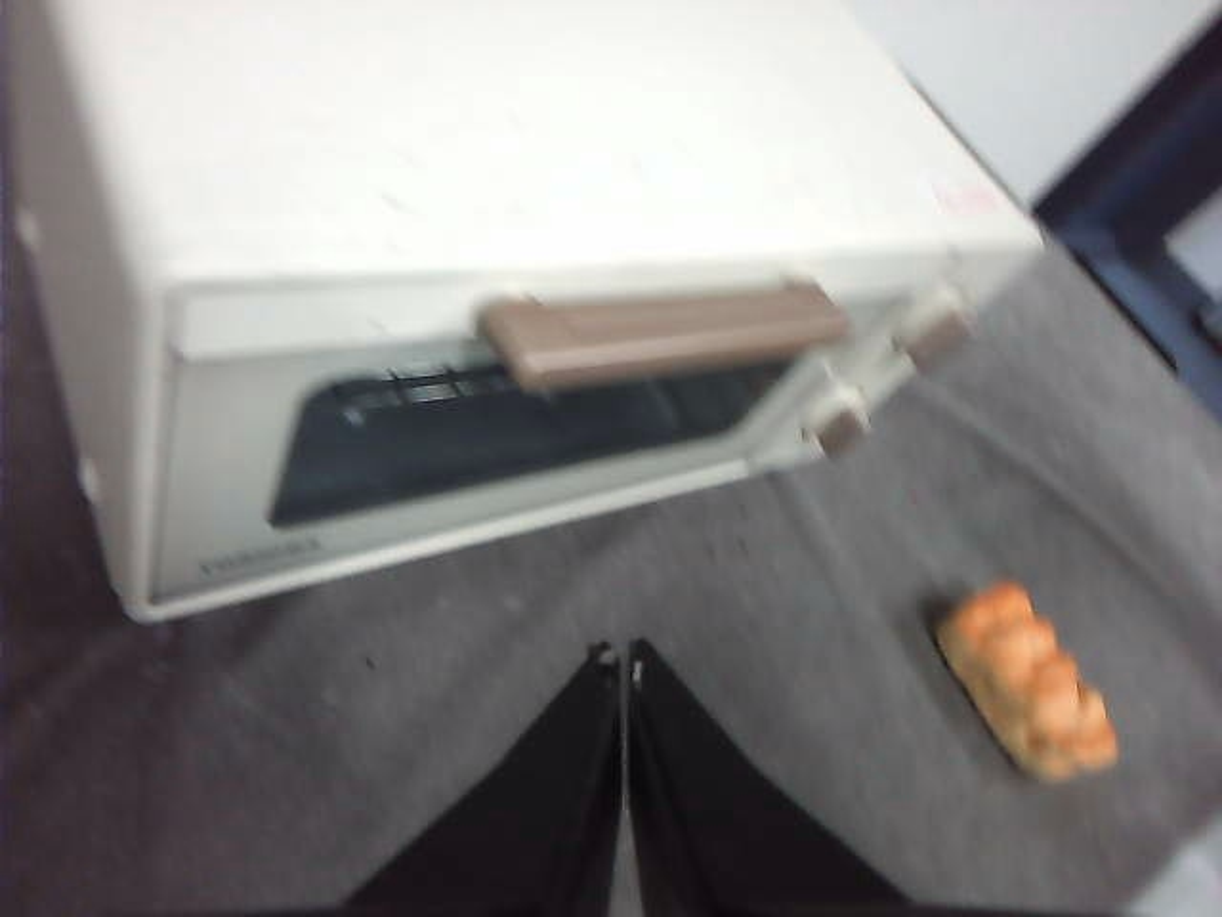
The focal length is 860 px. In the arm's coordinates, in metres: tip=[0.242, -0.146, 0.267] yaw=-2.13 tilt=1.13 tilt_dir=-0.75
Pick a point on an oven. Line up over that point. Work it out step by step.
Oven: at (478, 230)
Going straight down, the gripper lands: below the picture
Gap right in the picture ~ -0.031 m
Gap up in the picture ~ 0.138 m
Picture right, in the arm's axes = (cos(yaw), sin(yaw)) = (cos(-2.13), sin(-2.13)) = (-0.531, -0.848)
Picture up, in the arm's axes = (-sin(yaw), cos(yaw)) = (0.848, -0.531)
Move = gap right * picture right + gap up * picture up = -0.031 * (-0.531, -0.848) + 0.138 * (0.848, -0.531) = (0.133, -0.047) m
New position = tip + move = (0.242, -0.146) + (0.133, -0.047) = (0.375, -0.193) m
Distance to move = sqrt(0.133**2 + (-0.047)**2) = 0.141 m
Lined up to begin with (within 0.02 m)? 0.141 >= 0.02, so no
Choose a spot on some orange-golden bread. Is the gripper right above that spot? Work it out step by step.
Orange-golden bread: at (1028, 679)
Going straight down, the gripper lands: below the picture
Gap right in the picture ~ 0.313 m
Gap up in the picture ~ 0.165 m
Picture right, in the arm's axes = (cos(yaw), sin(yaw)) = (cos(-2.13), sin(-2.13)) = (-0.531, -0.848)
Picture up, in the arm's axes = (-sin(yaw), cos(yaw)) = (0.848, -0.531)
Move = gap right * picture right + gap up * picture up = 0.313 * (-0.531, -0.848) + 0.165 * (0.848, -0.531) = (-0.026, -0.353) m
New position = tip + move = (0.242, -0.146) + (-0.026, -0.353) = (0.216, -0.499) m
Distance to move = sqrt((-0.026)**2 + (-0.353)**2) = 0.354 m
Lined up (within 0.02 m)? 0.354 >= 0.02, so no
